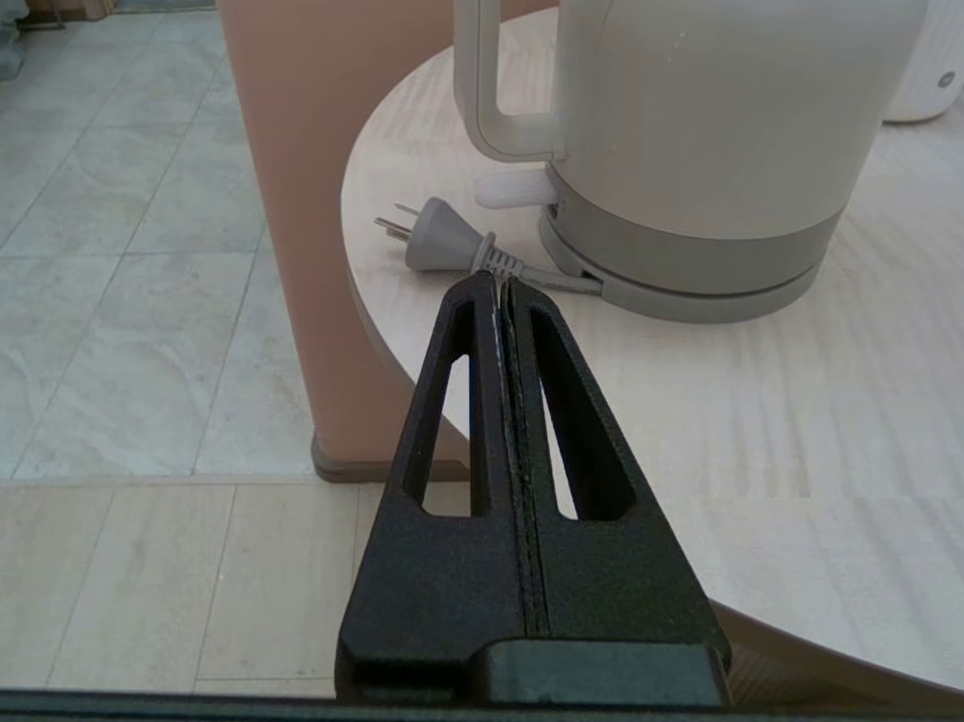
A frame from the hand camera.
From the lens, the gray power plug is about 0.339 m away.
